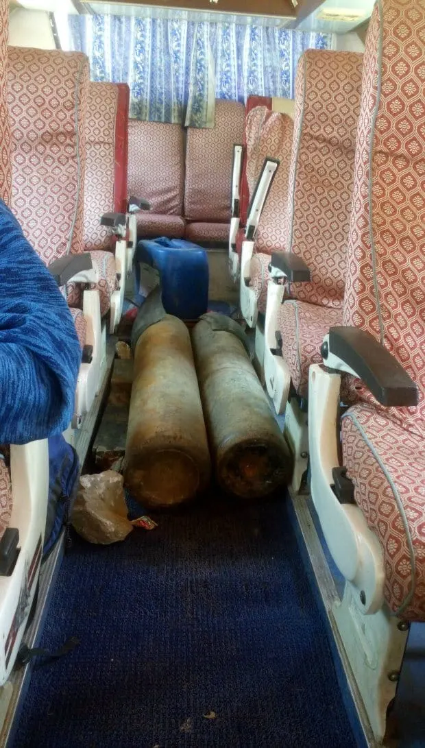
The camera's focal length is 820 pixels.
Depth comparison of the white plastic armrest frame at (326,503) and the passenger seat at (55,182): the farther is the passenger seat.
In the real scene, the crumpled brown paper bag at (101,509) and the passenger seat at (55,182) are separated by 3 feet, point to point.
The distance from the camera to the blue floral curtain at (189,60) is 15 feet.
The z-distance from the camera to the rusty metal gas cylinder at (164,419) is 7 feet.
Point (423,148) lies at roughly 6 feet from the camera.
